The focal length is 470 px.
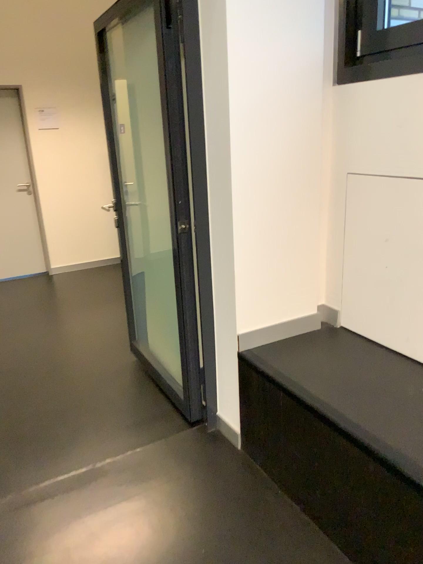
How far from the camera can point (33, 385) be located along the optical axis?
2.90 m

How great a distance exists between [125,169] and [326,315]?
1.42 meters

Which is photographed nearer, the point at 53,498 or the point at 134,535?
the point at 134,535

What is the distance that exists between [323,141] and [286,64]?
1.18ft

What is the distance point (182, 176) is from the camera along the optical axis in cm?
201

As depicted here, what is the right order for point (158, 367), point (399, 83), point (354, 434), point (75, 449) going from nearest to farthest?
1. point (354, 434)
2. point (399, 83)
3. point (75, 449)
4. point (158, 367)

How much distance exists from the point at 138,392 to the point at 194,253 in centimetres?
107

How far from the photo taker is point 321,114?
1943 mm

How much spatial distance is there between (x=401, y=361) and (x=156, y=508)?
1.11m

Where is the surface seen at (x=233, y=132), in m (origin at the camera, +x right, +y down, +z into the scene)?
(0.09, -0.54, 1.74)

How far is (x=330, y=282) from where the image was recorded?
84.3 inches

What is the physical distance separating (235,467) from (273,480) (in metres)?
0.18

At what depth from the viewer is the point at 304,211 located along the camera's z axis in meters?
1.99

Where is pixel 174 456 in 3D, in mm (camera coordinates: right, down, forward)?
(-165, 813, 2105)

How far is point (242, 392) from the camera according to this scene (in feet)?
6.68

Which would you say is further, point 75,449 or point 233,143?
point 75,449

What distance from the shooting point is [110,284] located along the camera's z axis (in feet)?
16.1

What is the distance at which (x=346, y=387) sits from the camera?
1667 mm

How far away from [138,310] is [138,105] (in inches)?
50.1

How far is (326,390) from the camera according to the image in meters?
1.66

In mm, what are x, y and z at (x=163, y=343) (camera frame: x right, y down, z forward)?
(-273, 390, 2678)

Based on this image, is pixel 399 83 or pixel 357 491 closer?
pixel 357 491

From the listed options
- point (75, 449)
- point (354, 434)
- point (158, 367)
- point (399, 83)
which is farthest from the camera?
point (158, 367)
